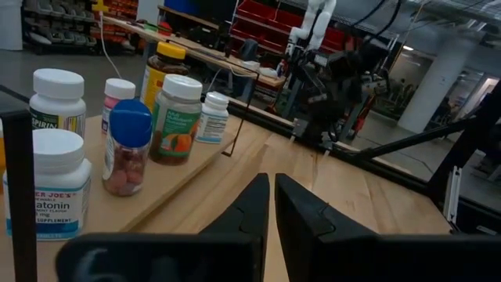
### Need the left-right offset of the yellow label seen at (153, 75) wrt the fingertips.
Left 17.8 cm

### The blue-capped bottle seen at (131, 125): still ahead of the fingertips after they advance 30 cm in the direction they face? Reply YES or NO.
NO

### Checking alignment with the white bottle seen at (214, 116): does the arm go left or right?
Left

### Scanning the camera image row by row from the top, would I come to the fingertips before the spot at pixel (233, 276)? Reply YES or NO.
YES

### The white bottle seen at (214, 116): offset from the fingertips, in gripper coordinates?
Left 7.6 cm / down 5.0 cm / forward 33.2 cm

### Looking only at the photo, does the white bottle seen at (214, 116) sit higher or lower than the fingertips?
Higher

